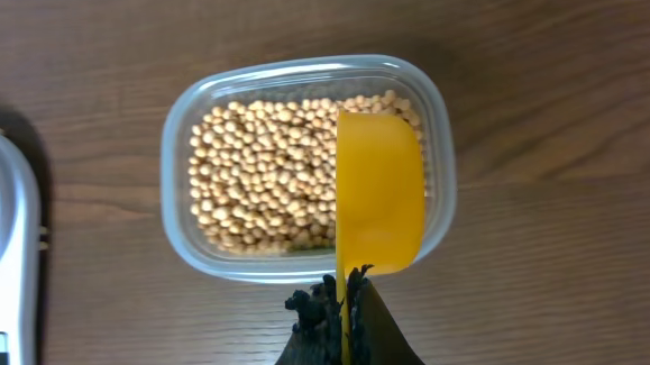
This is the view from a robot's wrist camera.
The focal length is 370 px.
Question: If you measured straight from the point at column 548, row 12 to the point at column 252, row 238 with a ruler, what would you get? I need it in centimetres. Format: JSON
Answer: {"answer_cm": 26}

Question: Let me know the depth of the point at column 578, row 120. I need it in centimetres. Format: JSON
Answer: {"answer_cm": 24}

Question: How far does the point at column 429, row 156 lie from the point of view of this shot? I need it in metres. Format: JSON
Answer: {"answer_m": 0.20}

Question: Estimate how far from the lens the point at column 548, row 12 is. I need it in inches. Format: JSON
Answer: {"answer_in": 10}

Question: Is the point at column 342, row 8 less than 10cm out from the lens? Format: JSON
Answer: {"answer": false}

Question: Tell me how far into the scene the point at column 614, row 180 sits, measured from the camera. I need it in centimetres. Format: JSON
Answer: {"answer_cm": 24}

